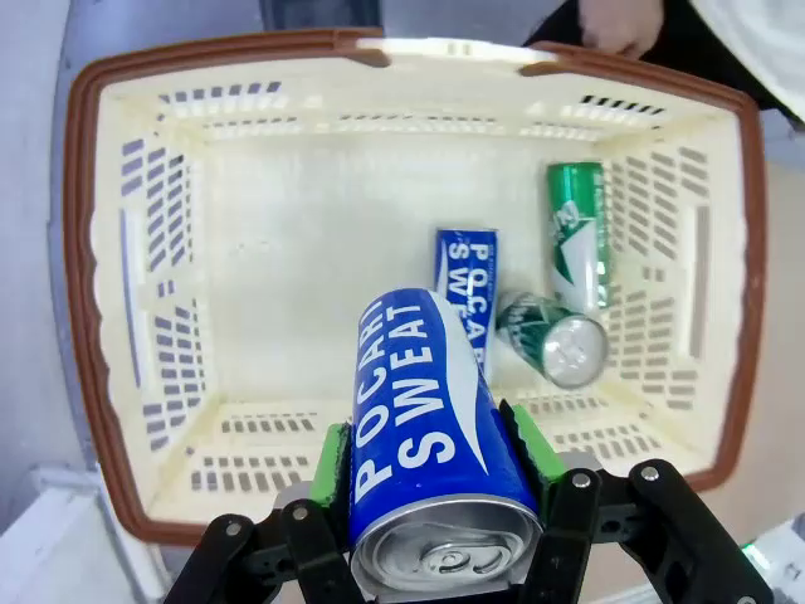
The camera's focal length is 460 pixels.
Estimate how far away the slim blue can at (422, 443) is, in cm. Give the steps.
True size: about 4.3 cm
Opposite edges: (351, 452), (506, 434)
Size in pixels = sqrt((506 - 351)^2 + (452 - 434)^2) = 156 px
Distance from the camera = focal length * true size / size in pixels = 460 * 4.3 / 156 = 12.7 cm
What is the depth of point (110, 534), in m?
1.20
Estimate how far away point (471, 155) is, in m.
0.38
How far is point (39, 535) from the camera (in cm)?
93.0
